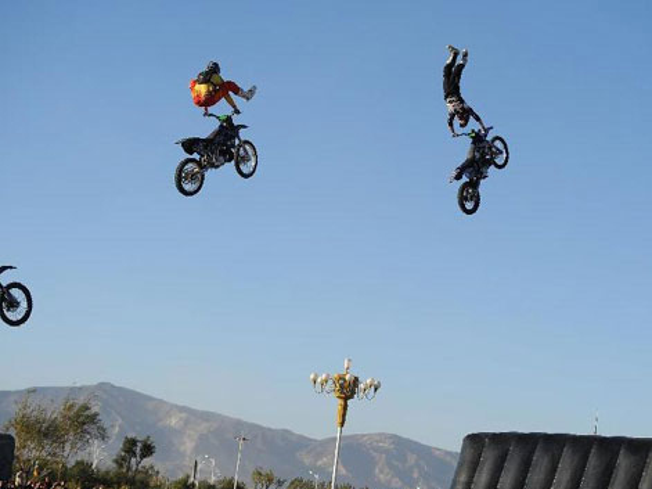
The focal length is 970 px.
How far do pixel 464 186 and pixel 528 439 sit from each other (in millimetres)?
13762

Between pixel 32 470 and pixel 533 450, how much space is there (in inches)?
2987

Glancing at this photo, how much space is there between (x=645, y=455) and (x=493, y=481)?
1551 mm

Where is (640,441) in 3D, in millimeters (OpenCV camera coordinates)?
(2258, 1412, 6969)

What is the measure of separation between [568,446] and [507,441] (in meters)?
0.69

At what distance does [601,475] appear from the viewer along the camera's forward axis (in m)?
7.12

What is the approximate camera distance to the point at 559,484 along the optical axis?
7.41m

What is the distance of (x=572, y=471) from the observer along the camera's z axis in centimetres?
736

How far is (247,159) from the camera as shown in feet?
68.6

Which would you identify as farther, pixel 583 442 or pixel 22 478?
pixel 22 478

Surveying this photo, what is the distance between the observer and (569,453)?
295 inches

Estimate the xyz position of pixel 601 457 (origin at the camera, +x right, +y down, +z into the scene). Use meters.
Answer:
(2.05, 1.59, 7.22)

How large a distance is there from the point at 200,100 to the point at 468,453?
10815mm

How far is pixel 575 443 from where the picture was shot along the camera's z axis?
750 centimetres

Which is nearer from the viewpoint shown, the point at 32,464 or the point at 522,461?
the point at 522,461

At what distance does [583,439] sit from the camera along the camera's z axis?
744 centimetres

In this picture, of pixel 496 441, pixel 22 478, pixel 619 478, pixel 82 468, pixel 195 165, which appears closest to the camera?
pixel 619 478

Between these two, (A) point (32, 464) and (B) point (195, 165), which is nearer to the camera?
(B) point (195, 165)

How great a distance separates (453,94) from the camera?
19065mm

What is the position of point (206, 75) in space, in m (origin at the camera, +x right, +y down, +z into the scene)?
(-2.11, -2.99, 17.26)

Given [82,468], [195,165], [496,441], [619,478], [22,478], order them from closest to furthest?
[619,478] → [496,441] → [195,165] → [22,478] → [82,468]

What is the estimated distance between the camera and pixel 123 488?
6175 cm

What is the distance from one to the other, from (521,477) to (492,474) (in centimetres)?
35
